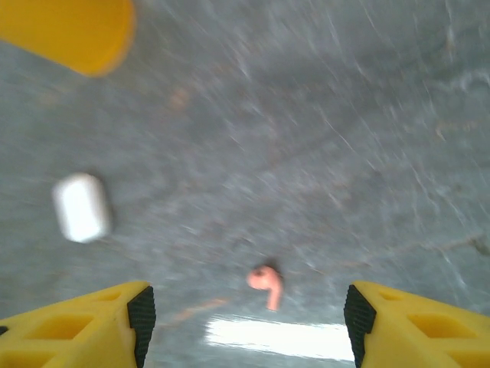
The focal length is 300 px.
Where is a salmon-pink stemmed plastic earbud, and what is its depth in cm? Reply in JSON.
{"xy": [264, 277], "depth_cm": 21.2}
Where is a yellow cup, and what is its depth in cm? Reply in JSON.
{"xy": [84, 34], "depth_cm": 24.1}
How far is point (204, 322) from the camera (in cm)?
24.0
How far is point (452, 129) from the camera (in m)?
0.181
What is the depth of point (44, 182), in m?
0.312
